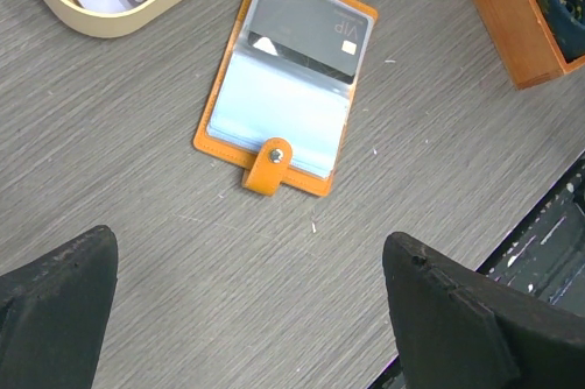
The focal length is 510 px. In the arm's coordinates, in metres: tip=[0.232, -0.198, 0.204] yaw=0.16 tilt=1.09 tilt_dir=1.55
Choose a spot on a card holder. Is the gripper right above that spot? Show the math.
Card holder: pixel (213, 146)
Where the gripper would land: (160, 254)
Offset right in the image ≈ 0.033 m
Offset up in the image ≈ 0.073 m
Image right, in the arm's axes = (cos(yaw), sin(yaw)) = (cos(0.16), sin(0.16)) = (0.987, 0.159)
Image up, in the arm's axes = (-sin(yaw), cos(yaw)) = (-0.159, 0.987)
Move = offset right × image right + offset up × image up = 0.033 × (0.987, 0.159) + 0.073 × (-0.159, 0.987) = (0.021, 0.077) m
New position = tip + move = (0.232, -0.198) + (0.021, 0.077) = (0.253, -0.121) m
Length of the move = √(0.021² + 0.077²) = 0.080 m
Lined up (within 0.02 m)? 0.080 ≥ 0.02, so no
